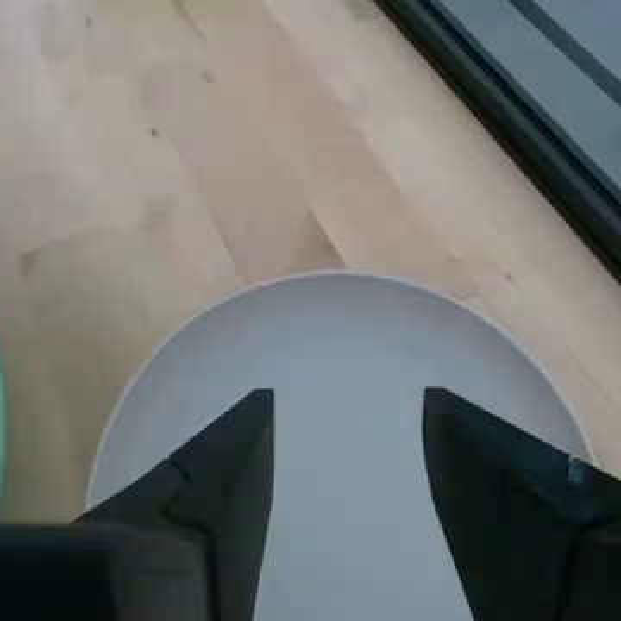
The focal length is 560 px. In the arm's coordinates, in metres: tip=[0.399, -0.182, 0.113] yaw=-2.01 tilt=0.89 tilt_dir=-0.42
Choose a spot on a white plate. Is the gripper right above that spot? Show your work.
White plate: at (342, 380)
Spot straight below the gripper: (327, 522)
Error right in the picture ≈ 0.007 m
Error up in the picture ≈ 0.058 m
Picture right, in the arm's axes = (cos(yaw), sin(yaw)) = (cos(-2.01), sin(-2.01)) = (-0.425, -0.905)
Picture up, in the arm's axes = (-sin(yaw), cos(yaw)) = (0.905, -0.425)
Move = error right · picture right + error up · picture up = 0.007 · (-0.425, -0.905) + 0.058 · (0.905, -0.425) = (0.050, -0.031) m
New position = tip + move = (0.399, -0.182) + (0.050, -0.031) = (0.449, -0.213) m
Length of the move = √(0.050² + (-0.031)²) = 0.059 m
Lined up (within 0.02 m)? 0.059 ≥ 0.02, so no
